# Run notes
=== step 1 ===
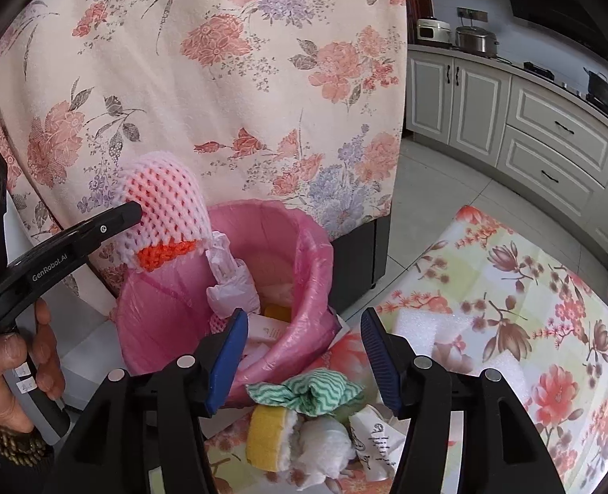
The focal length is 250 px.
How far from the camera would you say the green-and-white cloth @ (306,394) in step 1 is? 16 cm
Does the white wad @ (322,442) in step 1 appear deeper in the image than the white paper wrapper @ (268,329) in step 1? No
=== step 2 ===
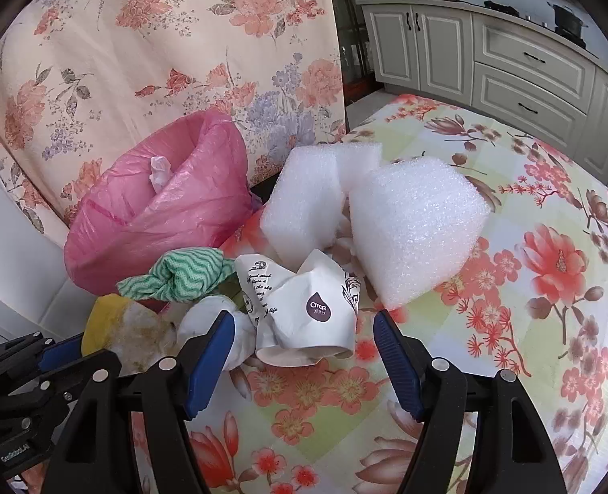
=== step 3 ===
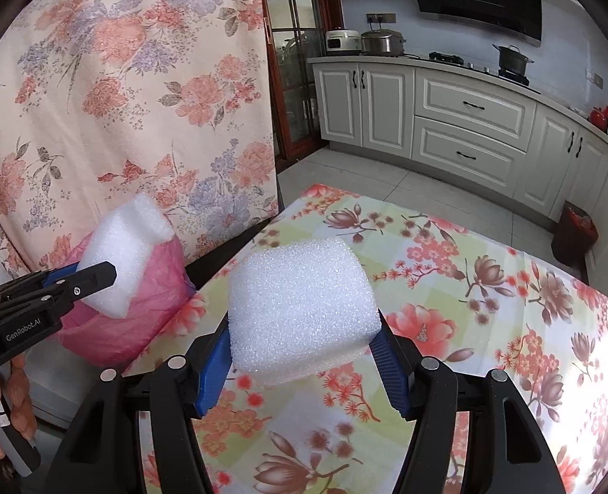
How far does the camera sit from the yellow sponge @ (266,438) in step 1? 13 cm
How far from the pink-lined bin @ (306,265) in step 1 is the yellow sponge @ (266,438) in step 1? 15 cm
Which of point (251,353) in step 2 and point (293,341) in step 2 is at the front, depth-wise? Point (293,341) in step 2
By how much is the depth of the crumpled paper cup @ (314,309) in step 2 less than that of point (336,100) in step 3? 146 cm
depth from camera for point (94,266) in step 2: 15 cm
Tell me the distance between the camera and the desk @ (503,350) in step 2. 11 cm
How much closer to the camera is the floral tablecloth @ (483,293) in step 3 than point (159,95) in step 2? 6 cm
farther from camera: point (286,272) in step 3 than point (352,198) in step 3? No
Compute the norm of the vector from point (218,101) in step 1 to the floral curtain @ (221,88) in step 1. 2 cm
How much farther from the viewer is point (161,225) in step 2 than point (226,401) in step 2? 3 cm
